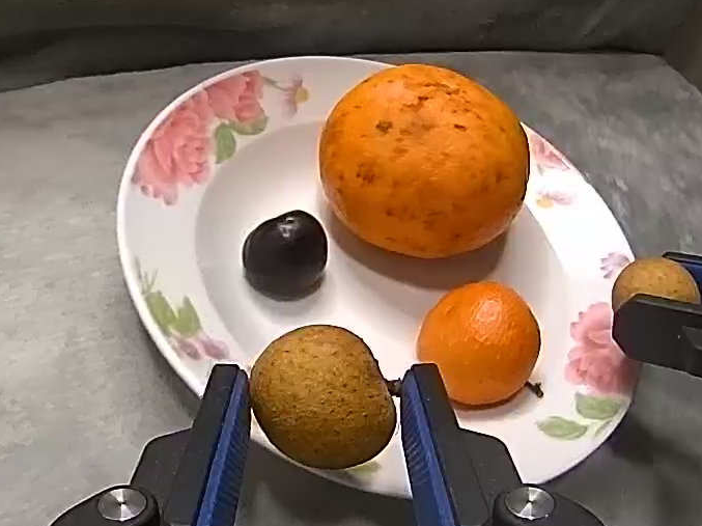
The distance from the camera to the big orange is one hundred eighty-eight millimetres.
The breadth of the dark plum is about twenty-seven millimetres.
